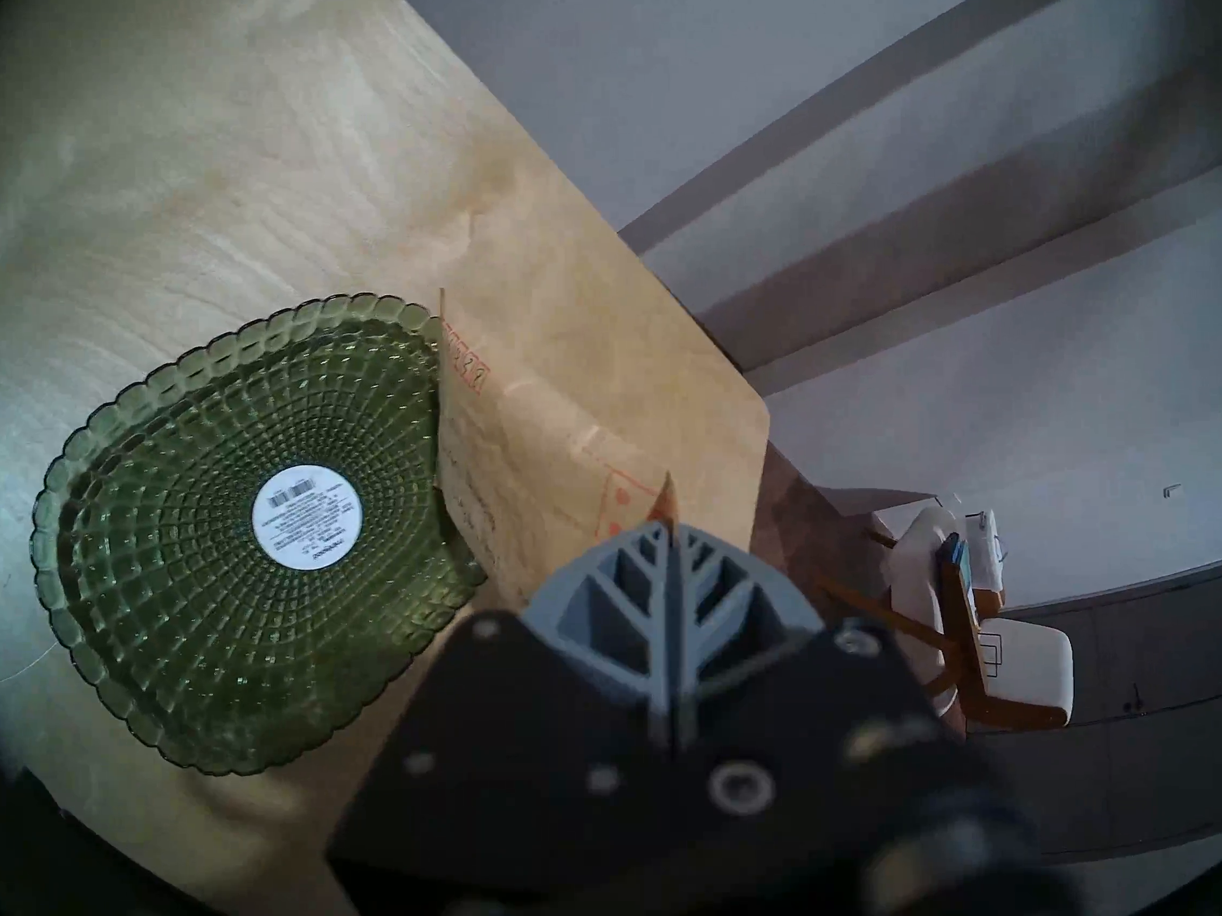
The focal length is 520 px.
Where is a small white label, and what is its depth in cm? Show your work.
Position in the image: (307, 511)
Opposite edges: (252, 517), (361, 517)
Span in the image = 361 − 252 = 109 px
Physical span ≈ 4.6 cm
Distance = focal length × physical span / span in the image = 520 × 4.6 / 109 = 21.9 cm
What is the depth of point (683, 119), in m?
1.252
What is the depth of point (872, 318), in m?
1.759
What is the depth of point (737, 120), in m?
1.229
